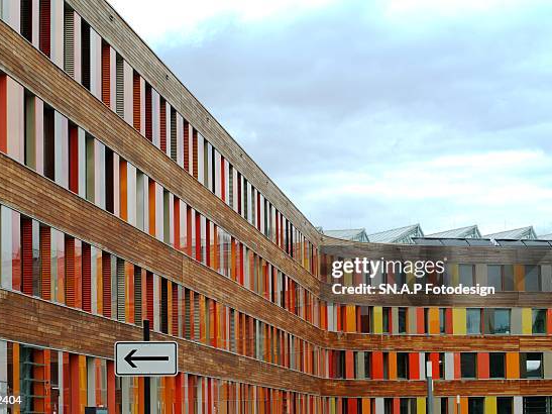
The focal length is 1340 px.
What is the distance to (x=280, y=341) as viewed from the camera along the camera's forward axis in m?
73.0

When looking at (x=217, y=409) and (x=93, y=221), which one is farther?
(x=217, y=409)

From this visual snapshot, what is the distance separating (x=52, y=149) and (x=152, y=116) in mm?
11449

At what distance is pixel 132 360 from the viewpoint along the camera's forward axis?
18.8m

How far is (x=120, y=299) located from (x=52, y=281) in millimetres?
7059

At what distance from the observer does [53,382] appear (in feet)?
119

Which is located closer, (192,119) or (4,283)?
(4,283)

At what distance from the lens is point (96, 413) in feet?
114

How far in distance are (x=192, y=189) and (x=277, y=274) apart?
66.0 feet

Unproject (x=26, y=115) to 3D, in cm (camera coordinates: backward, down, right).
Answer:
(-3432, -235, -642)

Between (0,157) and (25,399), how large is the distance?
20.7ft

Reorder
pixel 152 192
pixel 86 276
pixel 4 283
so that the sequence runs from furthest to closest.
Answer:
pixel 152 192 > pixel 86 276 > pixel 4 283

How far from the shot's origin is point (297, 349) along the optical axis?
260 feet

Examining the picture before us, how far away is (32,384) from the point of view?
34509 millimetres

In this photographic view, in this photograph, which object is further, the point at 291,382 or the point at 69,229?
the point at 291,382

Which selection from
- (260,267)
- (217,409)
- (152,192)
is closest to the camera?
(152,192)

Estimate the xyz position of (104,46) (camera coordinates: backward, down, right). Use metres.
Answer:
(-41.80, -5.01, -5.37)

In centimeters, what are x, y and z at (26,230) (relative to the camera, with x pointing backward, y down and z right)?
(-3404, 61, -636)

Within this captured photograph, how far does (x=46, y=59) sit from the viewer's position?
3551 cm

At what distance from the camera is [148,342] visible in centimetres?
1883

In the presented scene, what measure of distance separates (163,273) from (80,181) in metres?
10.3

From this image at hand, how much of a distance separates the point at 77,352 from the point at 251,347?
27.2 meters

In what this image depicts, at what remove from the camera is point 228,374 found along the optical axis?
194 feet
